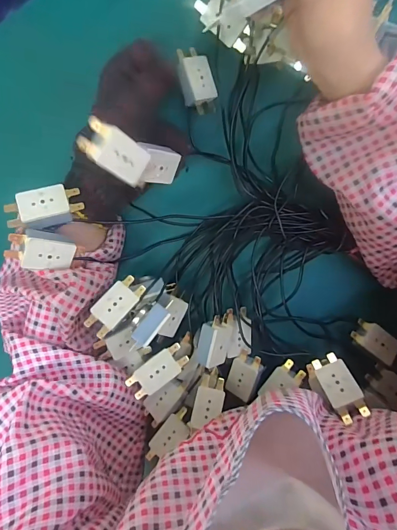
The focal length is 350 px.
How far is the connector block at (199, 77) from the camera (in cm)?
32.9
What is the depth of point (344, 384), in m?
0.298
